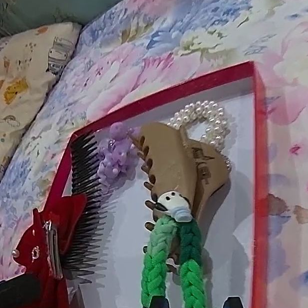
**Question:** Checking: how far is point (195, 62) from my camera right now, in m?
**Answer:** Point (195, 62) sits about 0.319m away.

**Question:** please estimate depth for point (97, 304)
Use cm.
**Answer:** It's roughly 21.3cm from the lens.

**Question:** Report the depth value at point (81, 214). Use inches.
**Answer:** Looks like 9.9in.

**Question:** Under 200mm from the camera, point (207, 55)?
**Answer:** No

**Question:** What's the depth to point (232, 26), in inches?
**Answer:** I'd say 12.9in.

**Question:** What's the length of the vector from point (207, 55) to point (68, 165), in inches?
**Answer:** I get 7.4in.

